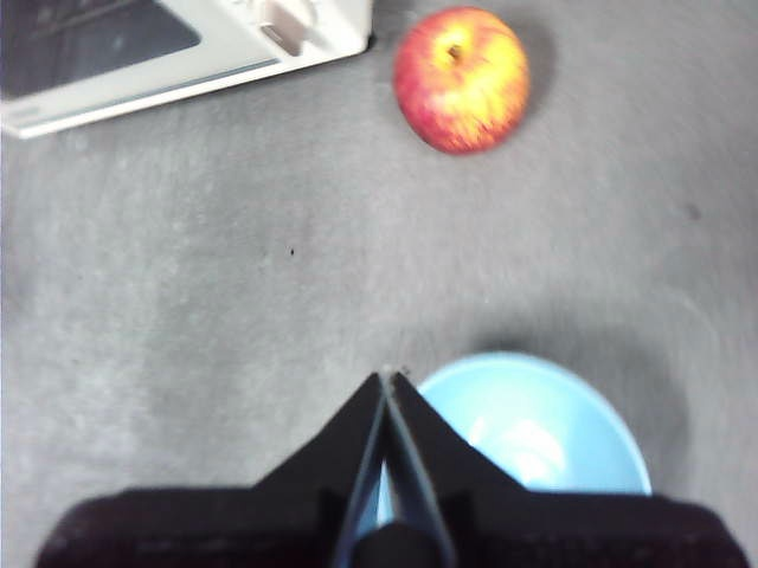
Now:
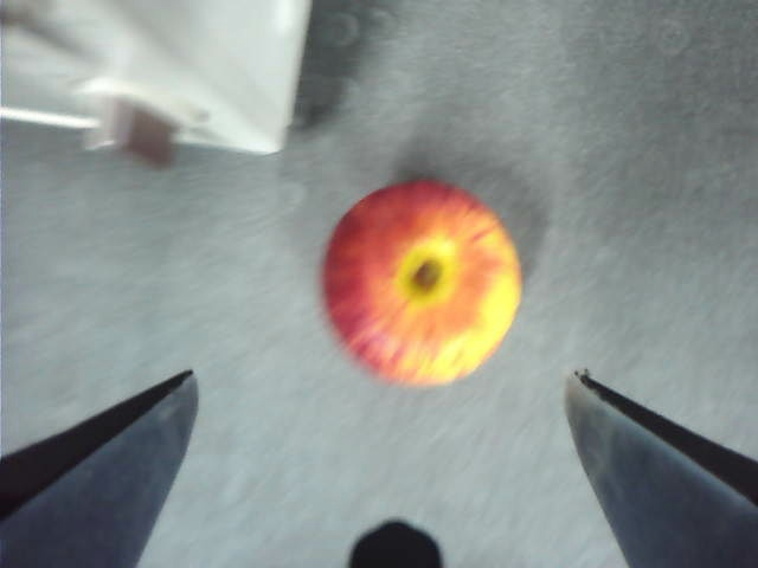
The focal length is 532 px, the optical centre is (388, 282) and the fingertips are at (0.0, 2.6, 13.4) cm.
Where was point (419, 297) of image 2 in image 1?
[450, 66]
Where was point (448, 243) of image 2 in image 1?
[462, 30]
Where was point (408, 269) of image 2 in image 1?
[440, 52]
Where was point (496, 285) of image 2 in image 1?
[497, 41]
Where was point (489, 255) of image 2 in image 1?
[488, 25]
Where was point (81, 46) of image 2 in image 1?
out of view
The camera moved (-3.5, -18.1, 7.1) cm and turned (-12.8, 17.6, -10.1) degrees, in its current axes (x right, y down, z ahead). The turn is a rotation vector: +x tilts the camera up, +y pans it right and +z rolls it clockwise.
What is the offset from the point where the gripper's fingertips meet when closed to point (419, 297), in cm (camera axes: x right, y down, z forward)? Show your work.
In image 1: (450, 66)
Lens distortion: small
Without the rotation = (450, 66) rotated by (12.8, -17.6, 10.1) degrees = (336, -88)
Shift in y = -88 − 297 = -385 px
Pixels from centre = -88 − 282 = -370 px
Depth = (focal length × move down − pixels from centre × move ahead) / shift = (532 × (-18.1) − (-370) × 7.1) / (-385) = (-9629.2 − (-2627)) / (-385) = -7002.2 / (-385) = 18.2 cm
Right of the camera = (x − centre x) × depth / focal length = (419 − 388) × 18.2 / 532 = 1.1 cm
Down from the camera = (y − centre y) × depth / focal length = (297 − 282) × 18.2 / 532 = 0.5 cm
Offset = (right, down, depth) − fingertips = (1.1, 0.5, 18.2) − (0.0, 2.6, 13.4) = (1.1, -2.1, 4.8) cm
Between the fingers? no
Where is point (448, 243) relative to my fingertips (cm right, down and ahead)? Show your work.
In image 1: (462, 30)
Lens distortion: small
Without the rotation = (462, 30) rotated by (12.8, -17.6, 10.1) degrees = (357, -127)
Shift in y = -127 − 243 = -370 px
Pixels from centre = -127 − 282 = -409 px
Depth = (focal length × move down − pixels from centre × move ahead) / shift = (532 × (-18.1) − (-409) × 7.1) / (-370) = (-9629.2 − (-2903.9)) / (-370) = -6725.3 / (-370) = 18.2 cm
Right of the camera = (x − centre x) × depth / focal length = (448 − 388) × 18.2 / 532 = 2.1 cm
Down from the camera = (y − centre y) × depth / focal length = (243 − 282) × 18.2 / 532 = -1.3 cm
Offset = (right, down, depth) − fingertips = (2.1, -1.3, 18.2) − (0.0, 2.6, 13.4) = (2.1, -3.9, 4.8) cm
Between the fingers? no
